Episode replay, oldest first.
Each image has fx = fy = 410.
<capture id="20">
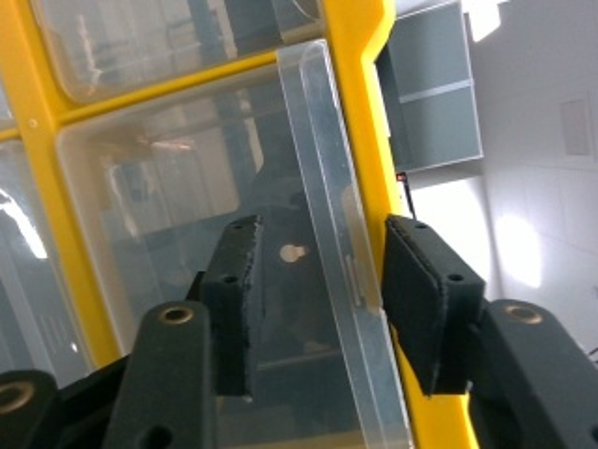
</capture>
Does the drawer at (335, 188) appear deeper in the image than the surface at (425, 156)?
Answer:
nope
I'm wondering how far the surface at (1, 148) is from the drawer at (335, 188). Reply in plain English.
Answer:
The straight-line distance between the drawer at (335, 188) and the surface at (1, 148) is 10.0 cm.
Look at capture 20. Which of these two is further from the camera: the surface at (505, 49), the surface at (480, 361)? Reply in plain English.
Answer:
Out of the surface at (505, 49) and the surface at (480, 361), the one further from the camera is the surface at (505, 49).
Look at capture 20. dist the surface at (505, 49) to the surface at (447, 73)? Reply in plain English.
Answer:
The distance of the surface at (505, 49) from the surface at (447, 73) is about 86.3 cm.
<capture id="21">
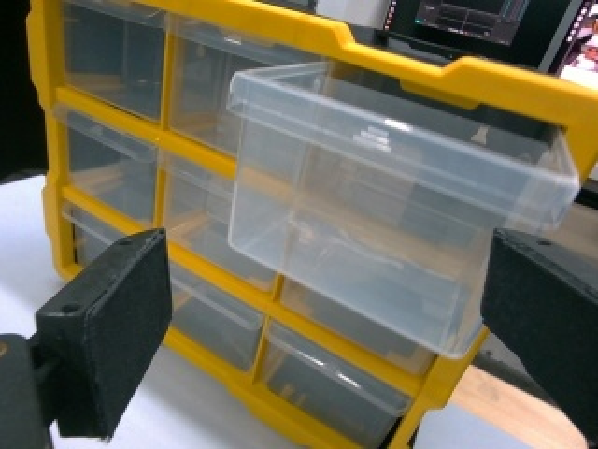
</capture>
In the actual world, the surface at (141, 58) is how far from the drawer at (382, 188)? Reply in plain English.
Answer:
Straight-line distance, the surface at (141, 58) to the drawer at (382, 188): 23.6 cm.
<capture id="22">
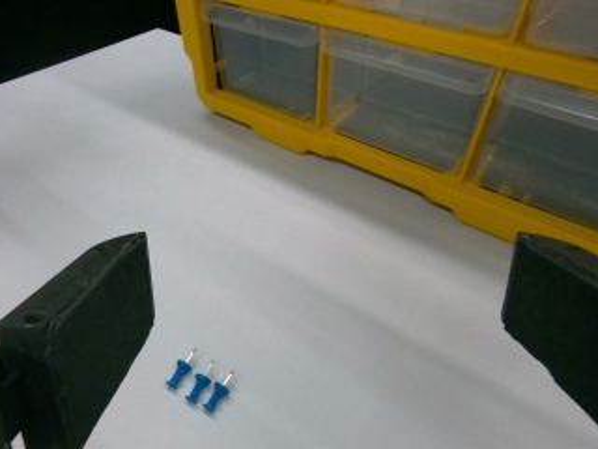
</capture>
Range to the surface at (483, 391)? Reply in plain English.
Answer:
The surface at (483, 391) has a depth from the camera of 20.3 cm.
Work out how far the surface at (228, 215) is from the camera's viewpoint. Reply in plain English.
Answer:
Along the camera's viewing axis, the surface at (228, 215) is 29.4 cm out.
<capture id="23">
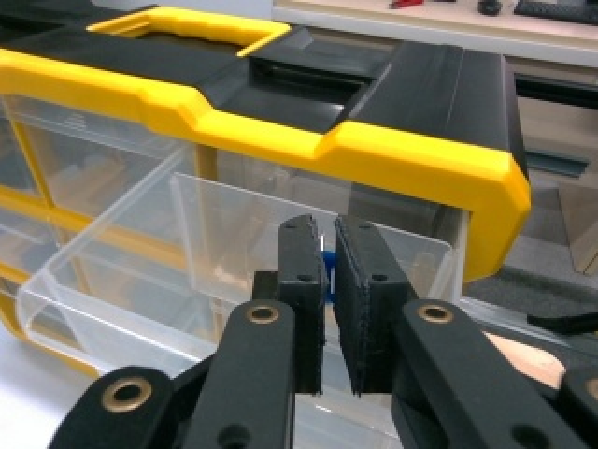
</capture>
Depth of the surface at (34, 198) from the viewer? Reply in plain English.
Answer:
The surface at (34, 198) appears at a camera distance of 26.7 cm.
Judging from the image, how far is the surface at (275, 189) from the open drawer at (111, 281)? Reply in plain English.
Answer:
The open drawer at (111, 281) lies at a distance from the surface at (275, 189) of about 7.6 cm.
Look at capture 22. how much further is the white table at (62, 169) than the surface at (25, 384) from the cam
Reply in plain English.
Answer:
Along the optical axis, the white table at (62, 169) is offset behind the surface at (25, 384) by 27.2 cm.
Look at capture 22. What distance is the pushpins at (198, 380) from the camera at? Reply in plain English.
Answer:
Seen from the camera, the pushpins at (198, 380) lie at a depth of 20.2 cm.
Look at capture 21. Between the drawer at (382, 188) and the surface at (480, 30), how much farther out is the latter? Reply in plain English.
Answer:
The distance from the camera to the surface at (480, 30) exceeds that to the drawer at (382, 188) by 131.8 cm.
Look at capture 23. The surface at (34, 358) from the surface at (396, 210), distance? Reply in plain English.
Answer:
The estimated distance from the surface at (396, 210) to the surface at (34, 358) is 42.4 cm.
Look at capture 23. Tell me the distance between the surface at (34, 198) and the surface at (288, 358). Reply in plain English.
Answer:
The straight-line distance between the surface at (34, 198) and the surface at (288, 358) is 27.4 cm.
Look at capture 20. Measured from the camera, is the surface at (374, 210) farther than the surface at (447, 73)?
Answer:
nope
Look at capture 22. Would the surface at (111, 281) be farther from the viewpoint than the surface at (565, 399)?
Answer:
nope
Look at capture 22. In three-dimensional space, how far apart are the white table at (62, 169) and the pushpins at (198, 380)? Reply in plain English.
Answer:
The 3D distance between the white table at (62, 169) and the pushpins at (198, 380) comes to 23.3 cm.
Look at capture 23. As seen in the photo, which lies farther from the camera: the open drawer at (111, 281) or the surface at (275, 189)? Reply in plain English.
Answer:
Looking at the open drawer at (111, 281) and the surface at (275, 189), the one further back is the surface at (275, 189).
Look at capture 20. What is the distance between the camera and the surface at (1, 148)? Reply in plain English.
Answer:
The distance from the camera to the surface at (1, 148) comes out to 11.9 cm.
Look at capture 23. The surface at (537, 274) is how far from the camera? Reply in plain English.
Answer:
The surface at (537, 274) has a depth from the camera of 141.7 cm.
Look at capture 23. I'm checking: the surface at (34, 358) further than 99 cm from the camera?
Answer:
nope
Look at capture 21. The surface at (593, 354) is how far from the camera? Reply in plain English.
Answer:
The photo places the surface at (593, 354) at a depth of 6.6 cm.
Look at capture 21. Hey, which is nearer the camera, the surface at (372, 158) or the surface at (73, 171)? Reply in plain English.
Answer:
For the surface at (372, 158) versus the surface at (73, 171), closer to the camera is the surface at (372, 158).
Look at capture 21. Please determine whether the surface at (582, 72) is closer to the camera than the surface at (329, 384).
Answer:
nope
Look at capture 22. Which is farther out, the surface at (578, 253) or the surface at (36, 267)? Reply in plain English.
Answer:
As for the surface at (578, 253) and the surface at (36, 267), the farther away is the surface at (36, 267).
